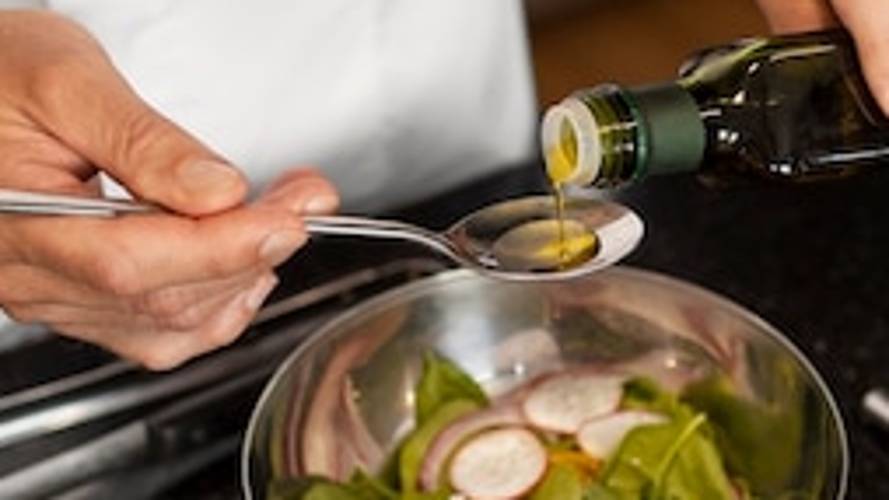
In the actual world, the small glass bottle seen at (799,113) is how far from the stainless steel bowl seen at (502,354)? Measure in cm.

Roughly 14.7 cm

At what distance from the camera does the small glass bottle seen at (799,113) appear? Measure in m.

Roughly 0.977 m

